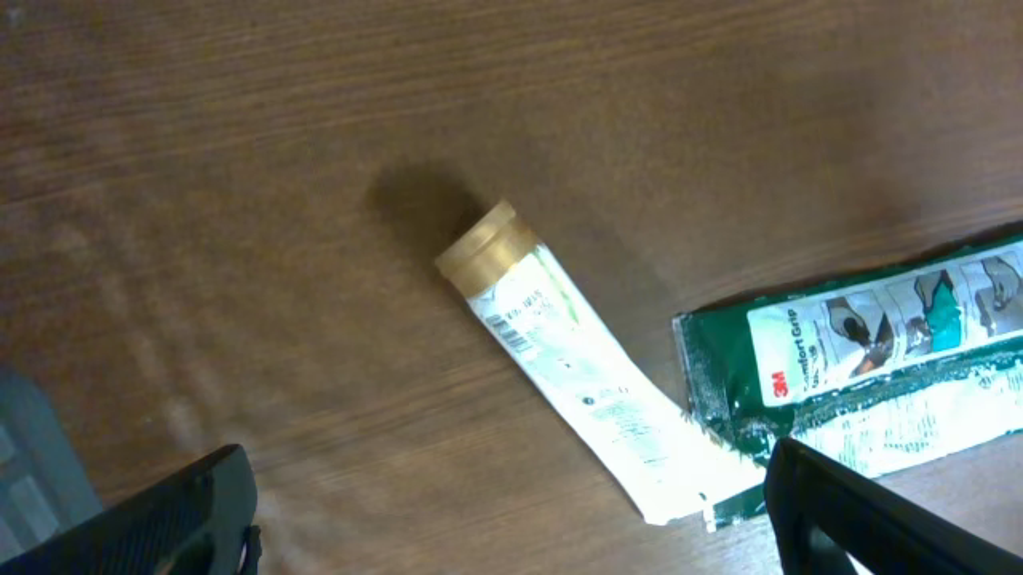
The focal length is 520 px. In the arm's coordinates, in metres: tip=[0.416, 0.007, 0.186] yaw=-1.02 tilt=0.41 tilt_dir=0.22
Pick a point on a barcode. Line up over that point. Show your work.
Barcode: pixel (513, 337)
Where the gripper would land: (462, 324)
Error right in the picture ≈ 0.022 m
Error up in the picture ≈ -0.002 m
Picture right, in the arm's axes = (cos(yaw), sin(yaw)) = (cos(-1.02), sin(-1.02)) = (0.523, -0.852)
Picture up, in the arm's axes = (-sin(yaw), cos(yaw)) = (0.852, 0.523)
Move = error right × picture right + error up × picture up = 0.022 × (0.523, -0.852) + (-0.002) × (0.852, 0.523) = (0.010, -0.020) m
New position = tip + move = (0.416, 0.007) + (0.010, -0.020) = (0.426, -0.013) m
Length of the move = √(0.010² + (-0.020)²) = 0.022 m
Already lined up (within 0.02 m)? 0.022 ≥ 0.02, so no
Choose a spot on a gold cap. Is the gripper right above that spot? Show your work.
Gold cap: pixel (496, 245)
Where the gripper would land: (462, 324)
Error right in the picture ≈ 0.012 m
Error up in the picture ≈ 0.043 m
Picture right, in the arm's axes = (cos(yaw), sin(yaw)) = (cos(-1.02), sin(-1.02)) = (0.523, -0.852)
Picture up, in the arm's axes = (-sin(yaw), cos(yaw)) = (0.852, 0.523)
Move = error right × picture right + error up × picture up = 0.012 × (0.523, -0.852) + 0.043 × (0.852, 0.523) = (0.043, 0.012) m
New position = tip + move = (0.416, 0.007) + (0.043, 0.012) = (0.459, 0.019) m
Length of the move = √(0.043² + 0.012²) = 0.045 m
Lined up (within 0.02 m)? 0.045 ≥ 0.02, so no
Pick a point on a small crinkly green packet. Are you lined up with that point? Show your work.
Small crinkly green packet: pixel (865, 364)
Where the gripper would land: (462, 324)
Error right in the picture ≈ 0.246 m
Error up in the picture ≈ -0.027 m
Picture right, in the arm's axes = (cos(yaw), sin(yaw)) = (cos(-1.02), sin(-1.02)) = (0.523, -0.852)
Picture up, in the arm's axes = (-sin(yaw), cos(yaw)) = (0.852, 0.523)
Move = error right × picture right + error up × picture up = 0.246 × (0.523, -0.852) + (-0.027) × (0.852, 0.523) = (0.106, -0.224) m
New position = tip + move = (0.416, 0.007) + (0.106, -0.224) = (0.522, -0.217) m
Length of the move = √(0.106² + (-0.224)²) = 0.248 m
Lined up (within 0.02 m)? 0.248 ≥ 0.02, so no
